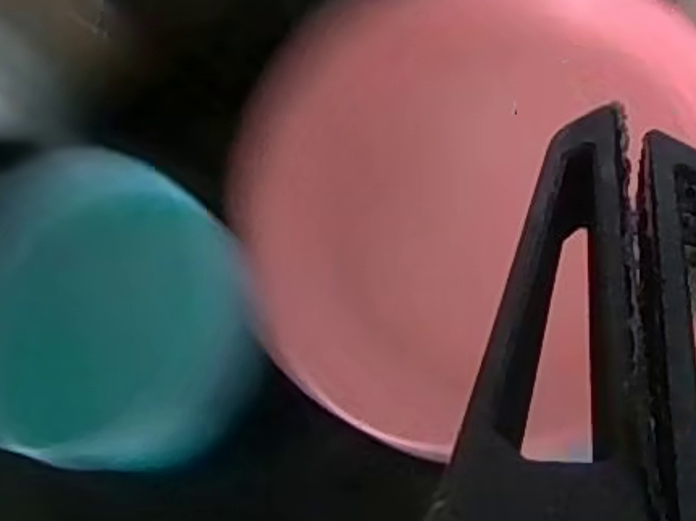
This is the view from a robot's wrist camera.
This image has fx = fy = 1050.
Prompt: How far back from the lens is the pink plate at pixel [388, 210] (cm)? Roughly is fine. Format: JSON
Response: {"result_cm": 42}

Prompt: The spot at [393, 355] or the spot at [181, 76]: which one is farther away from the camera? Format: JSON
Response: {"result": "spot at [181, 76]"}

Prompt: Would you say the bowl at pixel [83, 308] sits under 90 centimetres away from the camera? Format: JSON
Response: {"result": true}

Prompt: The spot at [194, 491] — depth (cm)? Roughly is fine. Format: JSON
Response: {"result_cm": 44}

Prompt: Straight-line distance, the spot at [194, 491] to the pink plate at pixel [388, 210] (cm)? Roughly is fine. Format: JSON
Response: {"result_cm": 14}

Prompt: Estimate the distance from the camera to the spot at [223, 112]. (Unit: cm) Roughly is fine. Format: JSON
Response: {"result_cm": 46}

